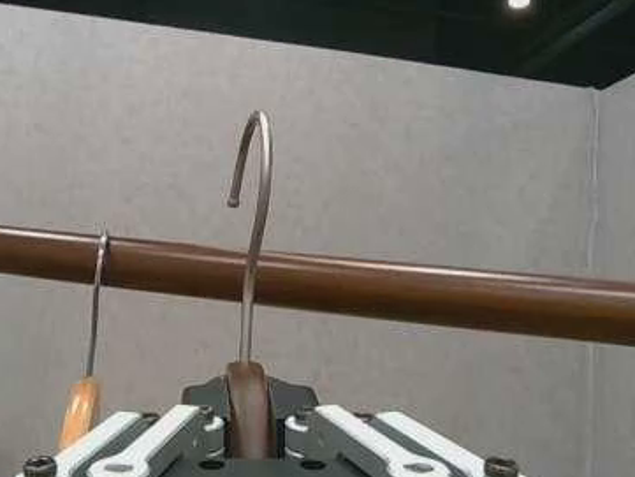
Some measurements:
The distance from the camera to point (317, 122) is 79 inches.
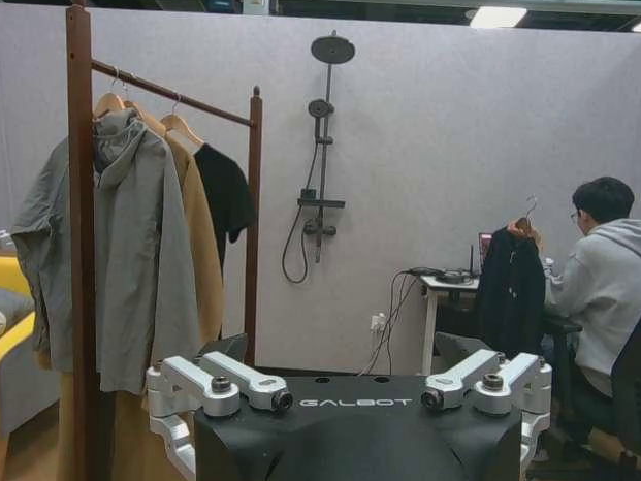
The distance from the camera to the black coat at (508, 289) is 67 inches.
